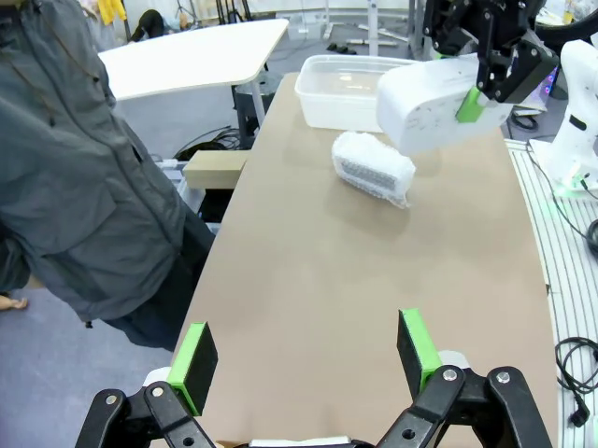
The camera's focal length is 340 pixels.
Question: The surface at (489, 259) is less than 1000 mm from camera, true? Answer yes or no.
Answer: yes

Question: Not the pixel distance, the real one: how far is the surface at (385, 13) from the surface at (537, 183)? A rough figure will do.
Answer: 3645 mm

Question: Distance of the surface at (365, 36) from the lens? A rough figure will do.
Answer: 3175 mm

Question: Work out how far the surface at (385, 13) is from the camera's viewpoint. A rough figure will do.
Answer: 3440 mm

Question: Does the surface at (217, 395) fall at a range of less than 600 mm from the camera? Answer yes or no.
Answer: yes

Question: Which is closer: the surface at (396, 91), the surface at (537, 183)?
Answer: the surface at (396, 91)

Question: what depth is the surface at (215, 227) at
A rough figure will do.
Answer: 1605 mm

